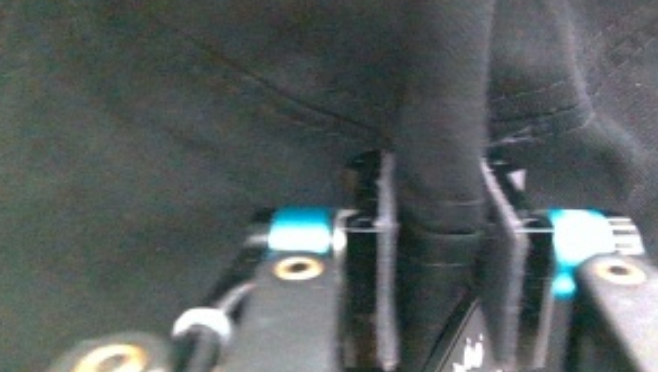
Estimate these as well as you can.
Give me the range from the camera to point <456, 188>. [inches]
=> 3.3
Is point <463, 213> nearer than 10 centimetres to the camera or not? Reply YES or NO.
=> YES.
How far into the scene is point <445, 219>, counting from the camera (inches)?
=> 3.4
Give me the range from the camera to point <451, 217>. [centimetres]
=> 8.5
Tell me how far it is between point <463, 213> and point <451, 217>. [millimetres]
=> 2
